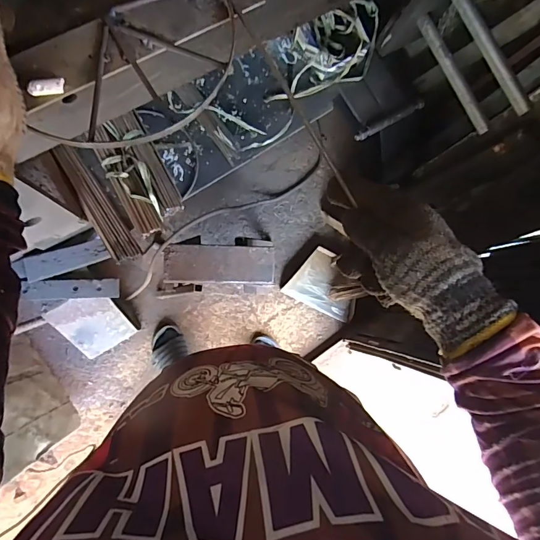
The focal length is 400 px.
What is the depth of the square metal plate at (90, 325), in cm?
111.0
